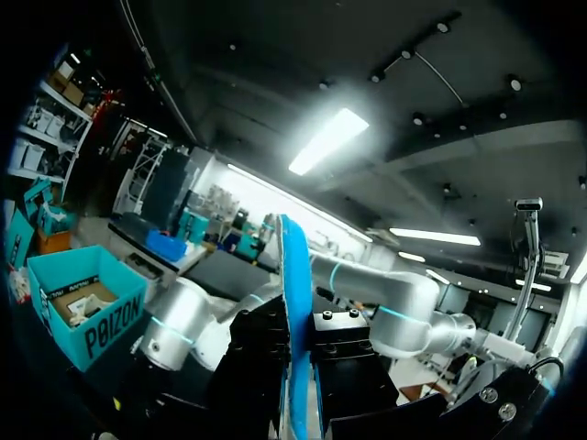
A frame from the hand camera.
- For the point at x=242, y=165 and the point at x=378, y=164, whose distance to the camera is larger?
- The point at x=242, y=165
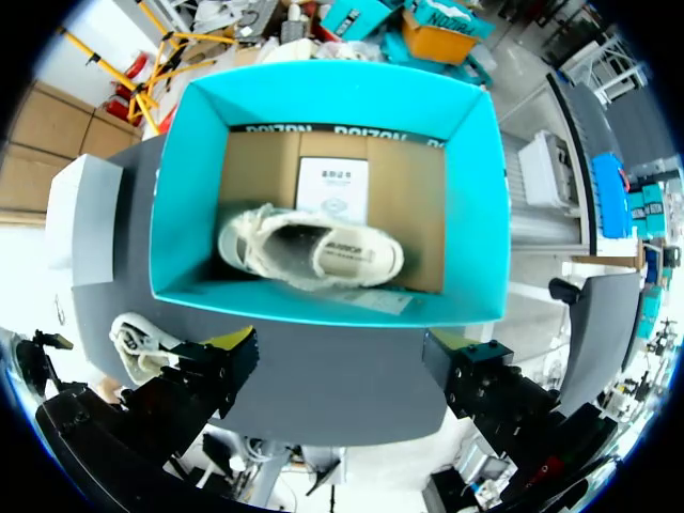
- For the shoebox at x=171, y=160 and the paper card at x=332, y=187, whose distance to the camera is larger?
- The paper card
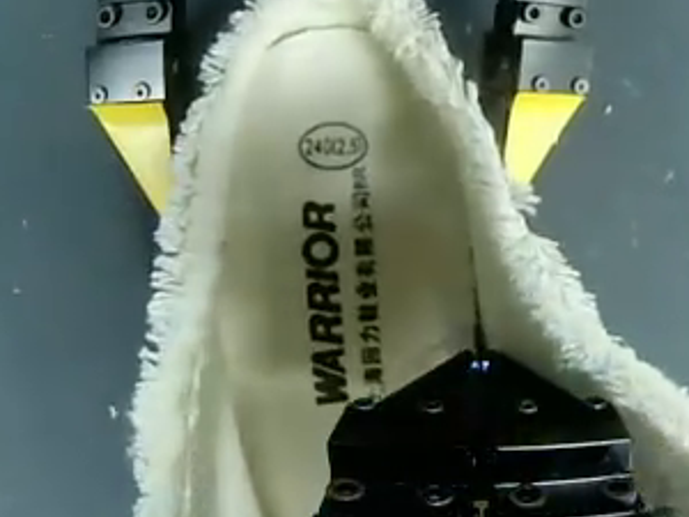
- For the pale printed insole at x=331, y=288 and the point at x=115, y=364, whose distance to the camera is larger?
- The point at x=115, y=364
